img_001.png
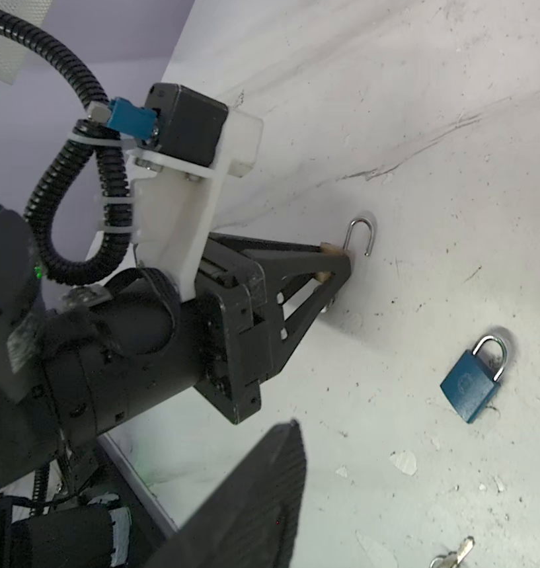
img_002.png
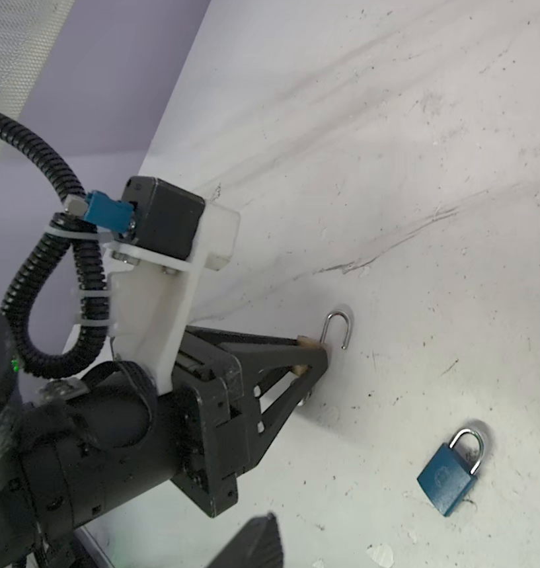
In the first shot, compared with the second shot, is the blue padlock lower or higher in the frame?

higher

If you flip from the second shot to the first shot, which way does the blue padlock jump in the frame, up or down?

up

